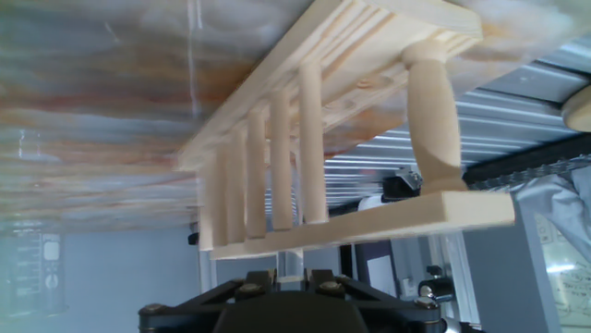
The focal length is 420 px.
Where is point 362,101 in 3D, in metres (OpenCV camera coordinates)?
(0.034, -0.032, 0.218)

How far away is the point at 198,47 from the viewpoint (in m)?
0.177

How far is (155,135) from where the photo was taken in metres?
0.280

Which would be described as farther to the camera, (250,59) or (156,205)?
(156,205)

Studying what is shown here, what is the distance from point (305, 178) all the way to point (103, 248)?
2.818 feet

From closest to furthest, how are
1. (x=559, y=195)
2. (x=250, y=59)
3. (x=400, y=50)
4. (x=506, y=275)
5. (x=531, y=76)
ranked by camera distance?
(x=400, y=50) < (x=250, y=59) < (x=531, y=76) < (x=559, y=195) < (x=506, y=275)

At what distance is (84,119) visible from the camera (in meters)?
0.239

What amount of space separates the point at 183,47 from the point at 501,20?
0.451 feet

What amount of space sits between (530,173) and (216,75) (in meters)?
0.452

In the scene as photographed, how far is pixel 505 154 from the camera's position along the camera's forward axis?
48.1 cm

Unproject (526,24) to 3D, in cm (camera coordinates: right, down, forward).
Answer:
(10.2, -6.2, 18.8)

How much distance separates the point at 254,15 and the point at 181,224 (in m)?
0.691

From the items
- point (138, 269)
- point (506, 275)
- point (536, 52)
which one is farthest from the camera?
point (506, 275)

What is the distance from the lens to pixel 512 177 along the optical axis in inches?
20.58

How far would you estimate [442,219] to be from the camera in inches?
5.05

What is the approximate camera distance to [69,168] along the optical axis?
1.098 feet

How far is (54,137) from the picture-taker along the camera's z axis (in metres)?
0.262

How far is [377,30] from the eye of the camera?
153 millimetres

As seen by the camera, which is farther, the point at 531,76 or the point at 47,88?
the point at 531,76

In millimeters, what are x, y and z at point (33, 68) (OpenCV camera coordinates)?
(-113, -40, 178)

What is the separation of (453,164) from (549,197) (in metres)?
1.070

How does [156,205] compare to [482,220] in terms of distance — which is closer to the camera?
[482,220]

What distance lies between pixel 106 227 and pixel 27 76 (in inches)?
22.92
